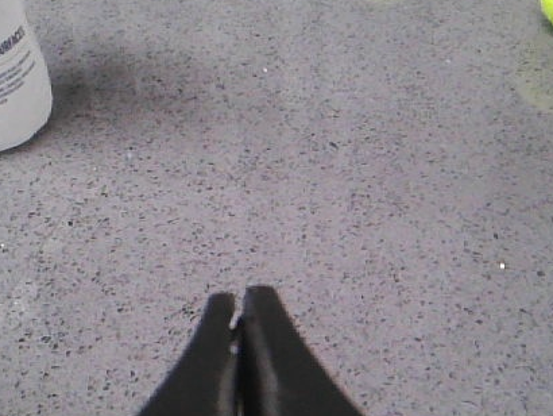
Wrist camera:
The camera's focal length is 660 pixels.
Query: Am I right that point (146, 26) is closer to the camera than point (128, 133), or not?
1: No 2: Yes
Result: 1: No
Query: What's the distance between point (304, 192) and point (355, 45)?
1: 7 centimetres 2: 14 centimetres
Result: 2: 14 centimetres
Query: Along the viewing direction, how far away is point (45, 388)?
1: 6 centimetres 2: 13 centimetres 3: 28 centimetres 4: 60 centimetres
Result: 3: 28 centimetres
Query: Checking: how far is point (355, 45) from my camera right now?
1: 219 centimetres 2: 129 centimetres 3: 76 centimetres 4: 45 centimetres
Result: 4: 45 centimetres
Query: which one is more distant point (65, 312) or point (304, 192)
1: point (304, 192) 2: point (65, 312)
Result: 1: point (304, 192)
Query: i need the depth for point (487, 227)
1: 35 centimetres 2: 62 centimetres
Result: 1: 35 centimetres
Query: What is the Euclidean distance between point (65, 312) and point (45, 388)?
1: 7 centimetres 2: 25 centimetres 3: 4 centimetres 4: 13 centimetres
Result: 3: 4 centimetres
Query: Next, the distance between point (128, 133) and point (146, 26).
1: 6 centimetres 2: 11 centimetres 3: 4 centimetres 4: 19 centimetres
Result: 2: 11 centimetres
